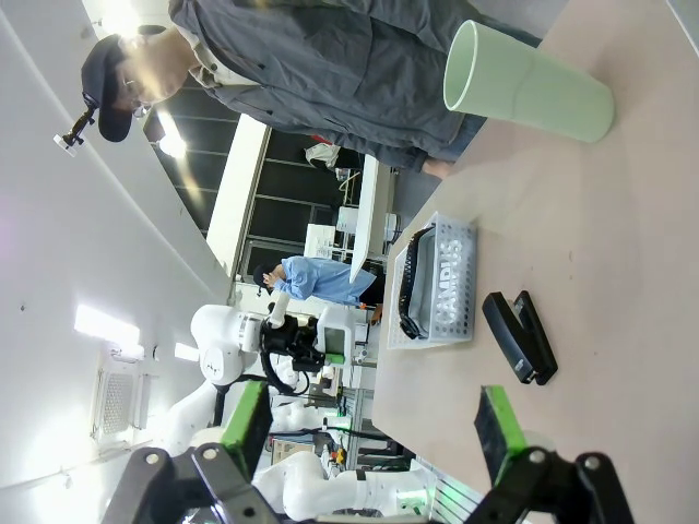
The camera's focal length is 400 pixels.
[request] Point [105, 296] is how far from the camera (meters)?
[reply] 2.496
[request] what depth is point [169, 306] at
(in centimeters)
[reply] 371.9
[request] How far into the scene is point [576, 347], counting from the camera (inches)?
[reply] 13.2
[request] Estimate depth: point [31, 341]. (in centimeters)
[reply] 167.1
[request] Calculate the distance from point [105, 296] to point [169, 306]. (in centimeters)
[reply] 123.5
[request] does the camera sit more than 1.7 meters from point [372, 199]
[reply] Yep
